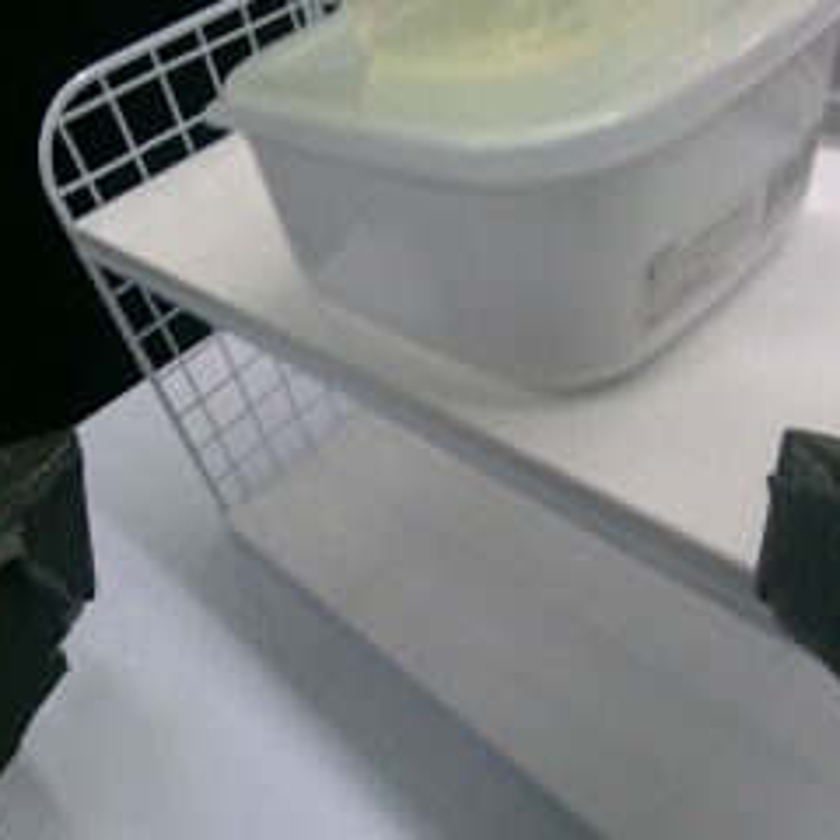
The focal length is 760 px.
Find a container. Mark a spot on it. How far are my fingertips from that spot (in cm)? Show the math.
Where the fingertips would meet: pixel (419, 463), depth ≈ 11.2 cm
Container: pixel (537, 155), depth ≈ 12.8 cm
Ahead = object depth - fingertip depth = 12.8 - 11.2 = 1.6 cm
Right of the fingertips ≈ 2.1 cm
Down from the fingertips ≈ -5.1 cm
Total distance = √(ahead² + right² + down²) = √(1.6² + 2.1² + (-5.1)²) = 5.7 cm
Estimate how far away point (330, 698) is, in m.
0.356
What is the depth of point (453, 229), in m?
0.150
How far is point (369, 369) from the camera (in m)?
0.196
